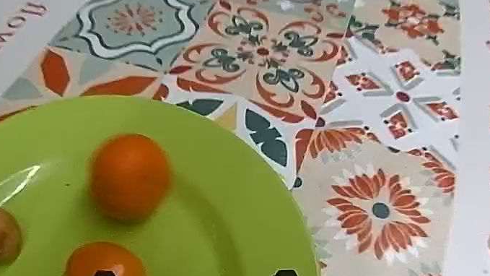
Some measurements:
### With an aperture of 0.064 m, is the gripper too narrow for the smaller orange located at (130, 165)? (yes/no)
no

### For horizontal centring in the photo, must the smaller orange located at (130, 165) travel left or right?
right

